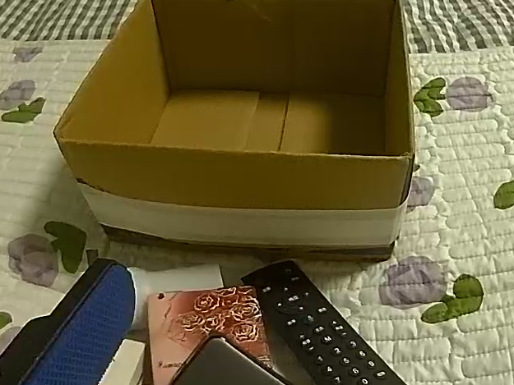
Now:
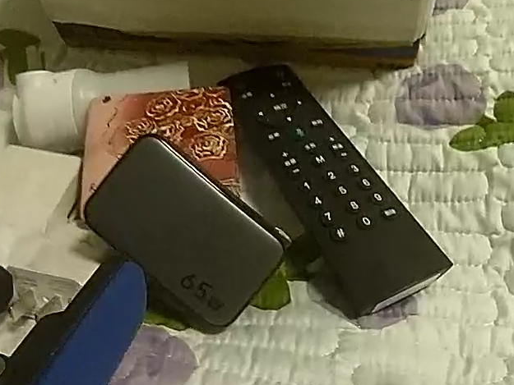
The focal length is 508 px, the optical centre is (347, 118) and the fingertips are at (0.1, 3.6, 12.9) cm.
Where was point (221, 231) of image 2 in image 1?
out of view
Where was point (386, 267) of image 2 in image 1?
out of view
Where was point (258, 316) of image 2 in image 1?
out of view
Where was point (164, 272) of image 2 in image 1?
out of view
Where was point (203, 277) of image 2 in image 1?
out of view
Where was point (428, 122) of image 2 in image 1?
[403, 303]
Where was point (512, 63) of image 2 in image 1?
[466, 251]
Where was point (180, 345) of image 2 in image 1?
out of view
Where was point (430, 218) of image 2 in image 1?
[409, 373]
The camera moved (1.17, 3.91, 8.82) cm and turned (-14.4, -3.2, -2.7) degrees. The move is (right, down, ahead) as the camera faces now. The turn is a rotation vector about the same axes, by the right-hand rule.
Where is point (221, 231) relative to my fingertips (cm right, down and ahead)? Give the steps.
Match in image 1: out of view, so can't triangulate
Depth by eye ≈ 16.4 cm
Right of the camera ≈ -4.2 cm
Down from the camera ≈ 3.8 cm
Offset = (right, down, depth) − fingertips = (-4.2, 3.8, 16.4) − (0.1, 3.6, 12.9) = (-4.3, 0.2, 3.5) cm
Between the fingers? no
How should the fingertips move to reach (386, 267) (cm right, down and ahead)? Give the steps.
Match in image 1: out of view, so can't triangulate
Depth by eye ≈ 18.3 cm
Right of the camera = (x − centre x) × depth ÷ focal length = (386 − 347) × 18.3 ÷ 508 = 1.4 cm
Down from the camera = (y − centre y) × depth ÷ focal length = (267 − 118) × 18.3 ÷ 508 = 5.4 cm
Offset = (right, down, depth) − fingertips = (1.4, 5.4, 18.3) − (0.1, 3.6, 12.9) = (1.3, 1.8, 5.4) cm
Between the fingers? no
